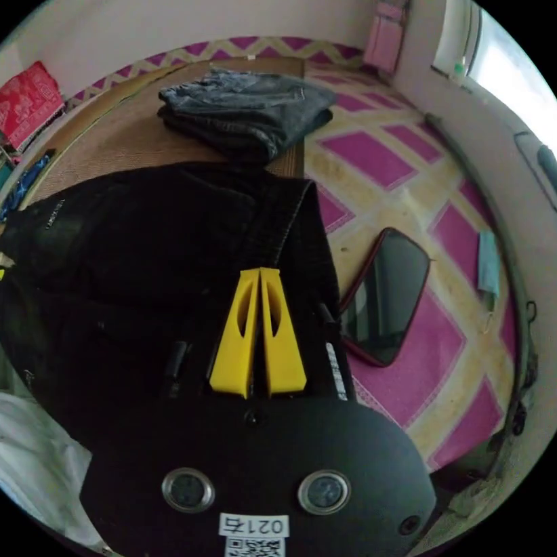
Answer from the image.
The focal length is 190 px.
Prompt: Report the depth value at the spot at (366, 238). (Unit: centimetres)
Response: 29.0 centimetres

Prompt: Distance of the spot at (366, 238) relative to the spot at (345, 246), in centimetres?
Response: 4.6 centimetres

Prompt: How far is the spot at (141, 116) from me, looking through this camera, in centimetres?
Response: 43.9 centimetres

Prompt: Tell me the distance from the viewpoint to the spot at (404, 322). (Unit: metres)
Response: 0.232 metres

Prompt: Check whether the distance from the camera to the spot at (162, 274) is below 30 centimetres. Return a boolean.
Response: True

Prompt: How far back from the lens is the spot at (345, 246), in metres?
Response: 0.281 metres

